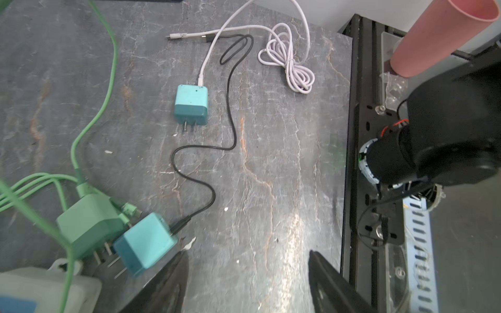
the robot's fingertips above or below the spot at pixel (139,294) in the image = above
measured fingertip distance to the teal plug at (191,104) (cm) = 19.2
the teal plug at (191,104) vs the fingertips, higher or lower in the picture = higher
